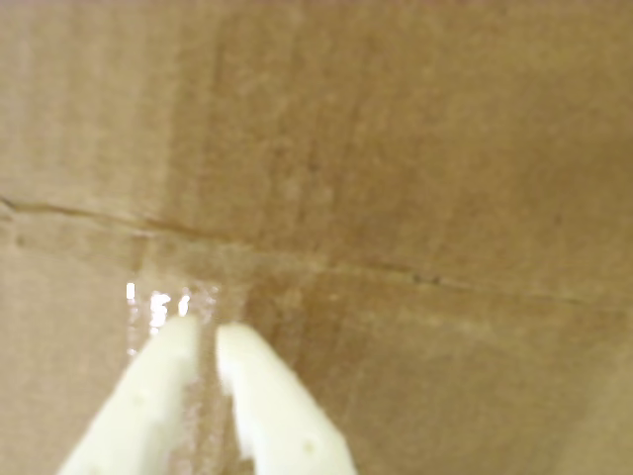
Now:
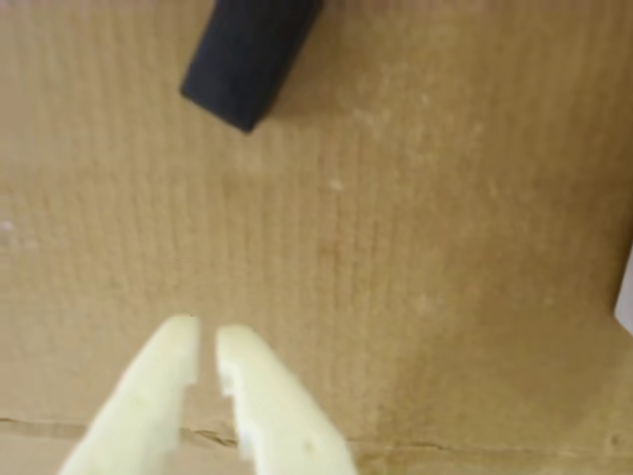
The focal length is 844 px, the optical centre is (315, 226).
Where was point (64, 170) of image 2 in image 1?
out of view
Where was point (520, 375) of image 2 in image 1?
[603, 123]
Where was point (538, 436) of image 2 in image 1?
[607, 275]
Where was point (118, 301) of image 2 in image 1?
out of view
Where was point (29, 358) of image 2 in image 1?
out of view
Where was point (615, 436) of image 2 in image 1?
out of view
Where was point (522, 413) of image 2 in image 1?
[589, 215]
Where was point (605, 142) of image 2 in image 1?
out of view
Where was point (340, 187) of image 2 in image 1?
out of view
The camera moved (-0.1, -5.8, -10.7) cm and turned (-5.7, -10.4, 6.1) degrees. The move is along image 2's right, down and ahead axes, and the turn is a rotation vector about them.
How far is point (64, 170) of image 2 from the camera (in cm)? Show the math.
In image 1: out of view, so can't triangulate
Depth by eye ≈ 17.0 cm
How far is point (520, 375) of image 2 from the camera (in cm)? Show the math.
In image 1: (603, 123)
Lens distortion: small
Corrected for the turn = (603, 123) rotated by (5.7, 10.4, -6.1) degrees = (776, -18)
Disparity in y = -18 - 375 = -393 px
Pixels from centre = -18 - 226 = -244 px
Depth = (focal length * move down - pixels from centre * move ahead) / disparity = (844 * (-5.8) - (-244) * (-10.7)) / (-393) = (-4895.2 - 2610.8) / (-393) = -7506 / (-393) = 19.1 cm
